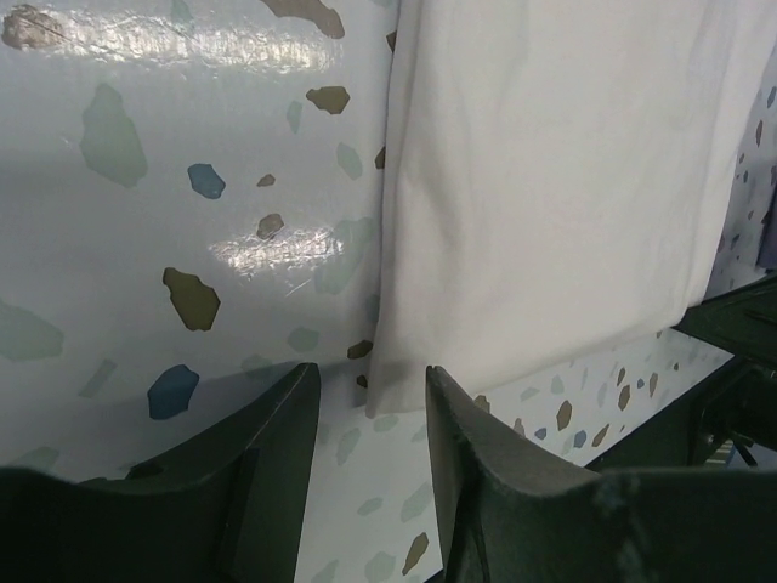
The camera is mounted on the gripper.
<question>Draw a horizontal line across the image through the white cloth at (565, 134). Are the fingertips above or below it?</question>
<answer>The fingertips appear below the white cloth at (565, 134) in the image.</answer>
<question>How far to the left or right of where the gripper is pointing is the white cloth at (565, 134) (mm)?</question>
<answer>It comes to 74 mm to the right.</answer>
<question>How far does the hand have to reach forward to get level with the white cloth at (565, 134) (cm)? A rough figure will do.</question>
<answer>The white cloth at (565, 134) is 9 cm ahead.</answer>
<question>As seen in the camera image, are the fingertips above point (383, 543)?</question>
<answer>Yes.</answer>
